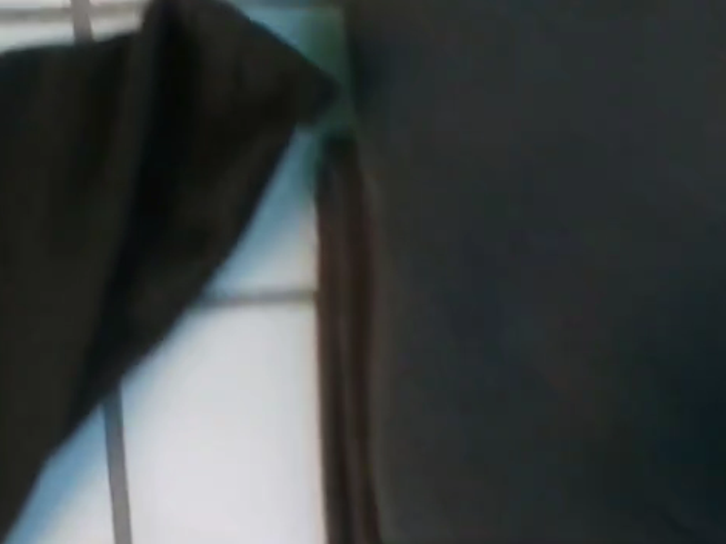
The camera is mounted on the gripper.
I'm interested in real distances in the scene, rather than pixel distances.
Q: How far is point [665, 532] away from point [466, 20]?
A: 7.1 centimeters or so.
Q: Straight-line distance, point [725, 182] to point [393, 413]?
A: The distance is about 5.3 centimeters.
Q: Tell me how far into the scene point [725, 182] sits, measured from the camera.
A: The camera is 18.5 centimeters from point [725, 182].
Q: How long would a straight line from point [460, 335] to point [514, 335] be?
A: About 0.7 centimeters, straight-line.
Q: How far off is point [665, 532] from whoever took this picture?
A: Estimated at 18.2 centimeters.
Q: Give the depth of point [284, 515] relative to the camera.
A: Roughly 17.5 centimeters.
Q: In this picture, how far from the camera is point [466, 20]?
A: That's 18.3 centimeters.
